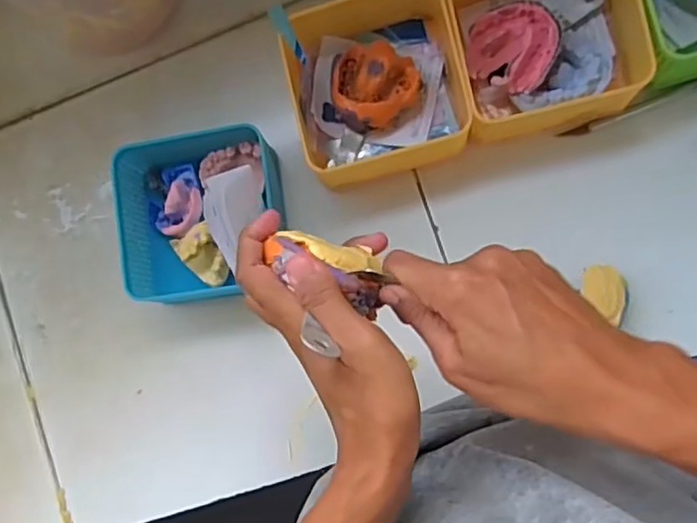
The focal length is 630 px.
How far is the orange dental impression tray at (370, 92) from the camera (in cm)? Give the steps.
Endpoints: (376, 39), (376, 132)
True size ~ 7.6 cm
Size in the image = 132 - 39 = 93 px
Distance = focal length * true size / size in the image = 630 * 7.6 / 93 = 51.5 cm
